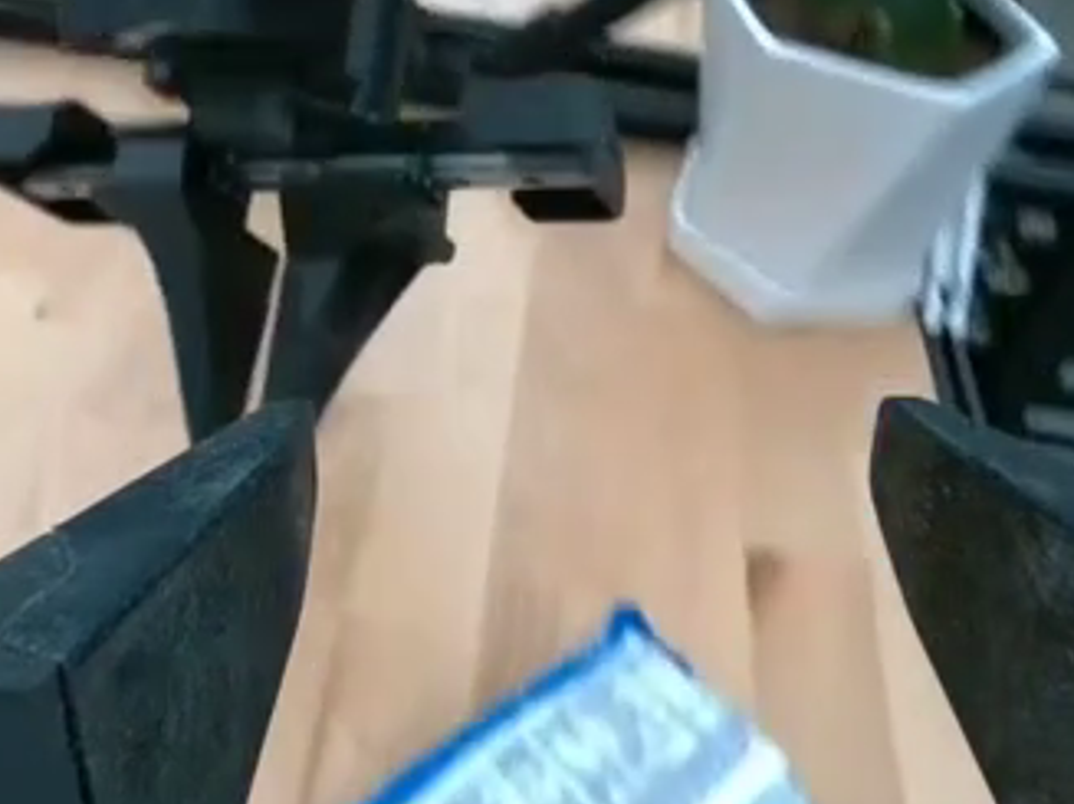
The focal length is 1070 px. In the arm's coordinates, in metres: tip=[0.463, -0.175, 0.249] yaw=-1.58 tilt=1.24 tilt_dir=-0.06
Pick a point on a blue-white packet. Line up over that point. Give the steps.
Blue-white packet: at (563, 743)
Spot straight below the gripper: below the image
Gap right in the image ≈ 0.039 m
Gap up in the image ≈ 0.078 m
Image right, in the arm's axes = (cos(yaw), sin(yaw)) = (cos(-1.58), sin(-1.58)) = (-0.009, -1.000)
Image up, in the arm's axes = (-sin(yaw), cos(yaw)) = (1.000, -0.009)
Move = gap right * image right + gap up * image up = 0.039 * (-0.009, -1.000) + 0.078 * (1.000, -0.009) = (0.078, -0.040) m
Goal = tip + move = (0.463, -0.175) + (0.078, -0.040) = (0.541, -0.215) m
Distance to move = sqrt(0.078^2 + (-0.040)^2) = 0.088 m
Lined up to begin with (within 0.02 m)? 0.088 >= 0.02, so no
